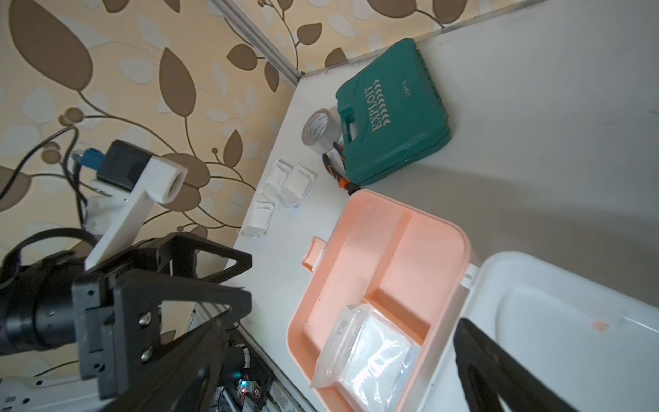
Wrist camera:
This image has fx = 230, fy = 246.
Camera-to-surface at (591, 67) range, in meters? A rough figure will do. Leave out the unit. Answer: 0.30
If I'm looking through this camera, how far away is the surface at (224, 21), in meters? A rough figure will do. Leave out the unit. Answer: 0.68
Find the depth of the surface at (190, 372). Use meters. A rough figure will do. Leave out the unit. Answer: 0.08
Give me the range from the camera to the surface at (358, 212). Use meters. A rough figure will do. Leave out the unit. Answer: 0.32
Is the surface at (314, 49) more remote from the camera than the surface at (267, 255)? Reply YES or NO. Answer: YES.
